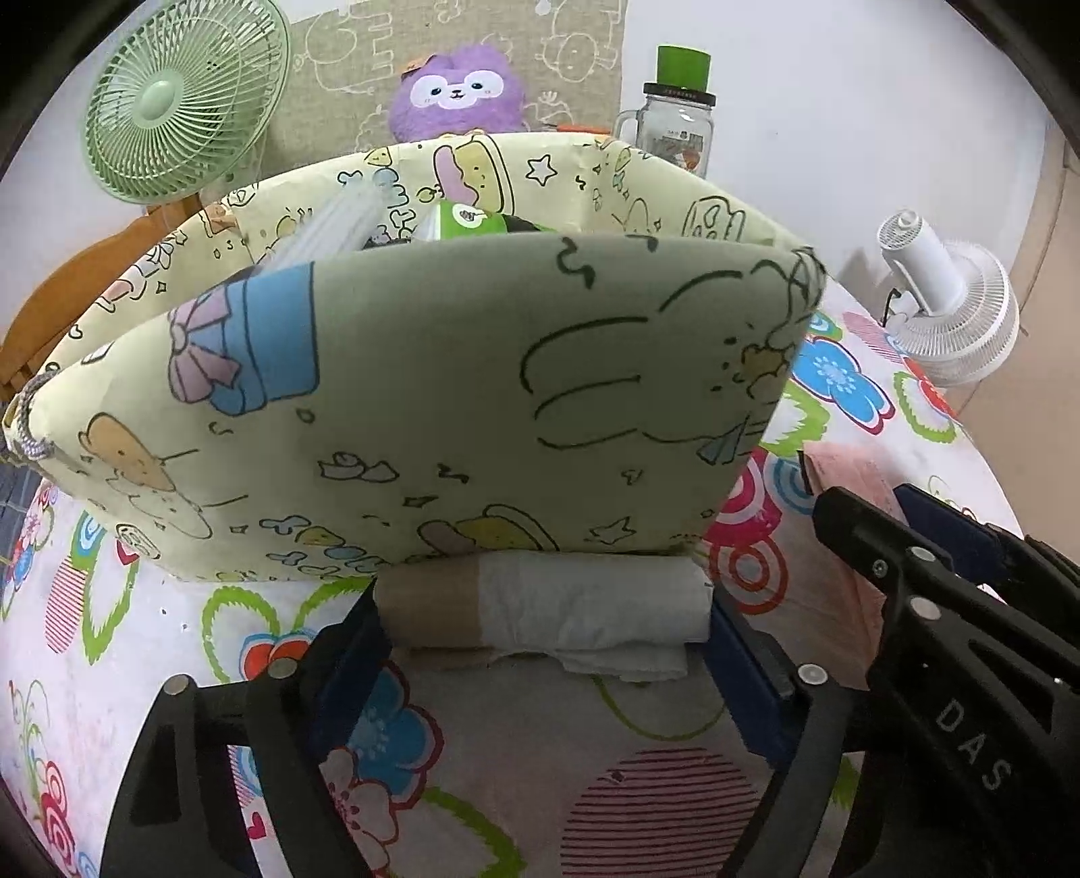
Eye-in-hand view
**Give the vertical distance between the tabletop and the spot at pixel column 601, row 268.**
approximately 9.5 centimeters

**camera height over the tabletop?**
approximately 11.8 centimeters

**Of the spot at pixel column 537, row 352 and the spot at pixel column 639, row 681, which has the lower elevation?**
the spot at pixel column 639, row 681

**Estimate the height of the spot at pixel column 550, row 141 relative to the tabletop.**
approximately 9.3 centimeters

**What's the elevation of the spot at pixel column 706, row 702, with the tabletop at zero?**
approximately 0.0 centimeters

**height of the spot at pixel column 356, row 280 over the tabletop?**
approximately 9.6 centimeters

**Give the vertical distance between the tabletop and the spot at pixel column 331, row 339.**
approximately 9.0 centimeters

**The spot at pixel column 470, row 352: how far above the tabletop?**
approximately 8.4 centimeters

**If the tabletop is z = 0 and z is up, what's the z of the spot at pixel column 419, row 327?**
approximately 8.9 centimeters

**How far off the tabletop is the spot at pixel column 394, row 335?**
approximately 8.8 centimeters

